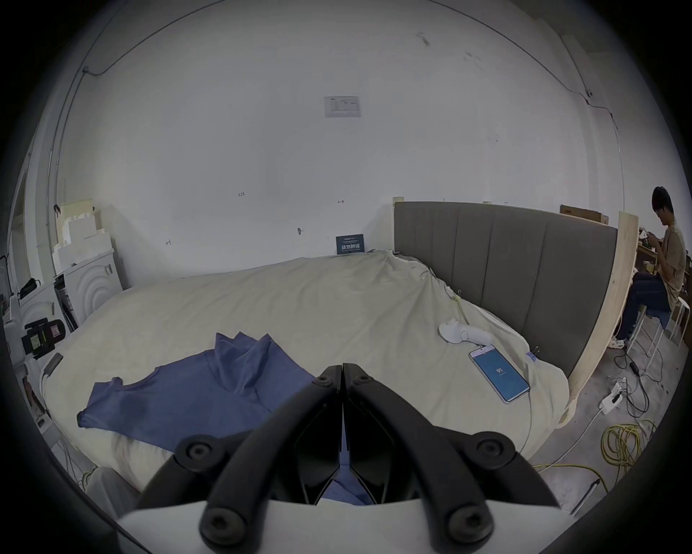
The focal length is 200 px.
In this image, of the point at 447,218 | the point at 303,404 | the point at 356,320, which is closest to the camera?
the point at 303,404

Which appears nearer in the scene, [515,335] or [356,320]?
[515,335]

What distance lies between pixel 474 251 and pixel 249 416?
67.0 centimetres

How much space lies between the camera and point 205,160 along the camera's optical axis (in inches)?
37.86

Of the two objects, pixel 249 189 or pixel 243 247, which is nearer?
pixel 249 189

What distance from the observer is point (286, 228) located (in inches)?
47.59

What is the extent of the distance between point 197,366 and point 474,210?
0.845 m

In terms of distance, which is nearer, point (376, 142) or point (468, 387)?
point (468, 387)

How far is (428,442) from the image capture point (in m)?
0.045

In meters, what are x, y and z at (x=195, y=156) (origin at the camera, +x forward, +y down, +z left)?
(0.935, -0.783, 0.979)

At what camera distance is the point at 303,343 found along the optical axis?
480 mm

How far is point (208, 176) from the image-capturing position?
100.6 cm

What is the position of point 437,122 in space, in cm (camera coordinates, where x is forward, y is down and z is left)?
(108.5, -110.2, -64.3)

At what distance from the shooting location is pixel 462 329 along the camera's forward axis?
42.1cm

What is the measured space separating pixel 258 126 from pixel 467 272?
1344 mm

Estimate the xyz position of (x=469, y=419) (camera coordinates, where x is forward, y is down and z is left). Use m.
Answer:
(0.243, 0.233, -0.202)

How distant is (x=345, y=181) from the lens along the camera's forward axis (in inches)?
45.93

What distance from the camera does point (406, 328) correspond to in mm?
489

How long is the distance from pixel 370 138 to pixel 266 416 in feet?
4.604

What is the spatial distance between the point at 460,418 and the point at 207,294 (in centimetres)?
98.4

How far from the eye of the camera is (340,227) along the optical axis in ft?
4.121

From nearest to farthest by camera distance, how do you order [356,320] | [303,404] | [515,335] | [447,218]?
[303,404] → [515,335] → [356,320] → [447,218]

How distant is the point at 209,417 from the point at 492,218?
0.771 meters
